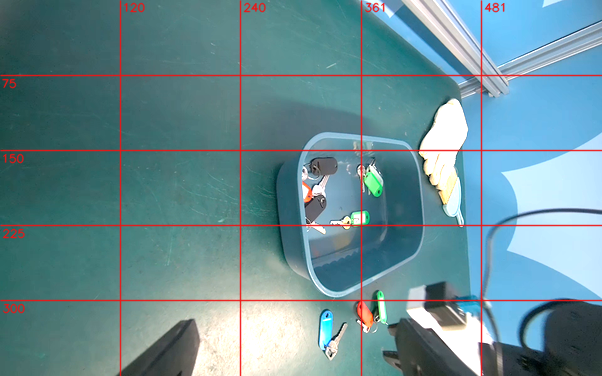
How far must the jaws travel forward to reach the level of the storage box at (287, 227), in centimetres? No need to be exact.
13
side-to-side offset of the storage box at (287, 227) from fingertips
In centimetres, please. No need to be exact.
left by 1
